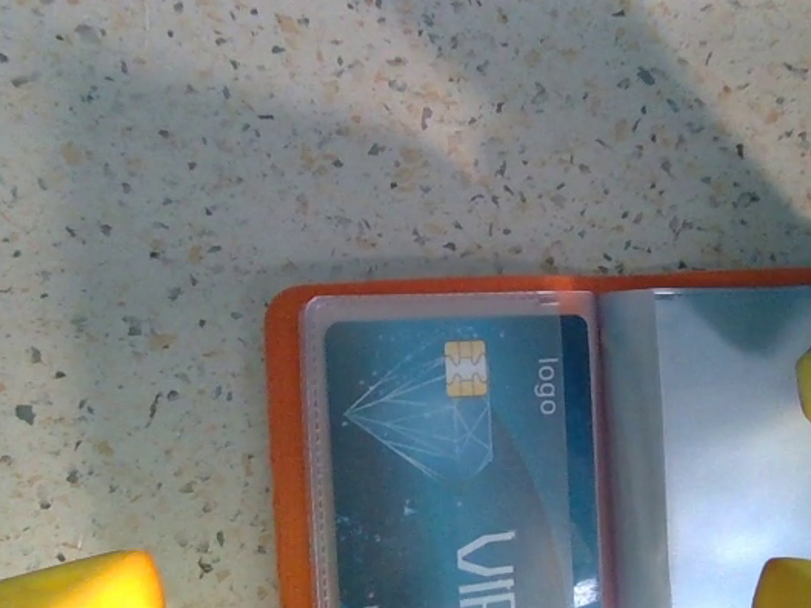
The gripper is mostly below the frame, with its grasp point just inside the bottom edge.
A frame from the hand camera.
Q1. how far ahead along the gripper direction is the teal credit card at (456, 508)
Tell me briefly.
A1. 0.025 m in the pointing direction.

